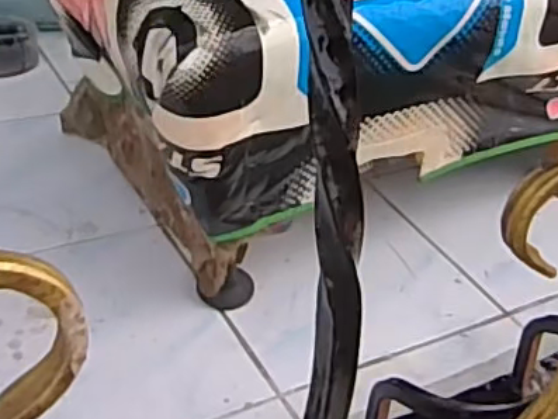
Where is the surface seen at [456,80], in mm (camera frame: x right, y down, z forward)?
(183, -133, 809)

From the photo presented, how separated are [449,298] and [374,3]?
1.198 feet

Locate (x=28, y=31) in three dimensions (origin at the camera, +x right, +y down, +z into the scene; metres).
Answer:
(-0.388, -0.277, 1.254)

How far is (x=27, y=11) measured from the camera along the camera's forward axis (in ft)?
4.354

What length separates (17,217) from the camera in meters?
0.955

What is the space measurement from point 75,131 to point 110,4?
38.6cm

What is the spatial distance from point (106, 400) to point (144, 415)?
0.040 meters

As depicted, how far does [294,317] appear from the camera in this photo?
85.5 cm

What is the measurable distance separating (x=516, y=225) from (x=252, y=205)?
0.526 m

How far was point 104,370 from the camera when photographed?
30.30 inches

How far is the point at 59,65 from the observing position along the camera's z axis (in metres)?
1.267

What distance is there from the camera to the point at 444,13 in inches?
29.72

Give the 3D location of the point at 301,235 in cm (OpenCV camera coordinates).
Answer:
(2.9, 3.2, 98.2)

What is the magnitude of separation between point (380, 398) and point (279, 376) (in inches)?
12.70

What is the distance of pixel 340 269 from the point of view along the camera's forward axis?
0.222 m

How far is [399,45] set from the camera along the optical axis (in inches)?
29.37

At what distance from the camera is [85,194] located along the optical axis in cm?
100.2
